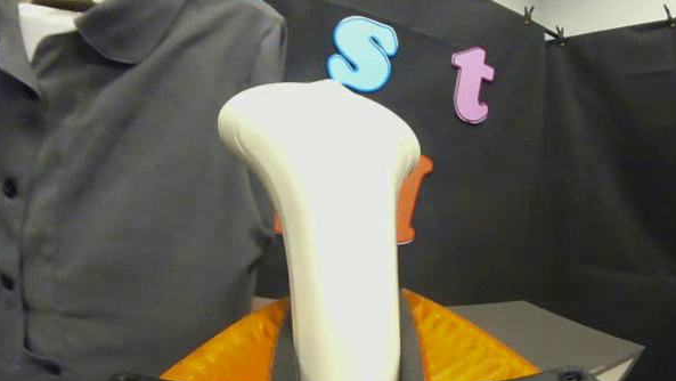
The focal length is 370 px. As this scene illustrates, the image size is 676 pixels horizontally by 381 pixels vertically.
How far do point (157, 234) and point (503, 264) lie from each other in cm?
141.1

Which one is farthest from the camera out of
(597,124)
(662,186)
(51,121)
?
(597,124)

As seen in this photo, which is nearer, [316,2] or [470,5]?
[316,2]

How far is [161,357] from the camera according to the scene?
27.8 cm

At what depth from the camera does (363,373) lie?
0.313 ft

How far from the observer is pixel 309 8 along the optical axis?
1.032 meters

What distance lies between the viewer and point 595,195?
1202 mm

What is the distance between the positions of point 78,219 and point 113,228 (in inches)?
1.37

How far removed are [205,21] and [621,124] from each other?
4.841 feet

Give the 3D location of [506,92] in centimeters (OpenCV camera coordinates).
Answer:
(67.8, -43.3, 134.0)

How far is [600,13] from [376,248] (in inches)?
100.52

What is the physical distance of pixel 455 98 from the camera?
1252 millimetres

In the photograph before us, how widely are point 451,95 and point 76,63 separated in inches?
47.68

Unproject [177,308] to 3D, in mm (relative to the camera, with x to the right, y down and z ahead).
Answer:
(-136, 119, 284)

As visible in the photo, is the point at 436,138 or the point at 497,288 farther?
the point at 497,288

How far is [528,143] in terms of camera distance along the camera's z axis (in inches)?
54.76

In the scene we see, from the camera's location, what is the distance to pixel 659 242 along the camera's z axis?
93.3cm

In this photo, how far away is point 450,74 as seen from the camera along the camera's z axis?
124.0 cm

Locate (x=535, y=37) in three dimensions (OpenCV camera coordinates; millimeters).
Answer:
(902, -775, 1392)

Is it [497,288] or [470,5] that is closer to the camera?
[470,5]

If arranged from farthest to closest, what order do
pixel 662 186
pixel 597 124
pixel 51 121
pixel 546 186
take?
1. pixel 546 186
2. pixel 597 124
3. pixel 662 186
4. pixel 51 121

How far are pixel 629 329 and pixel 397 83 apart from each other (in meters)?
1.326

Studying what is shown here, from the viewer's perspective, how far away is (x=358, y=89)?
1.116 meters
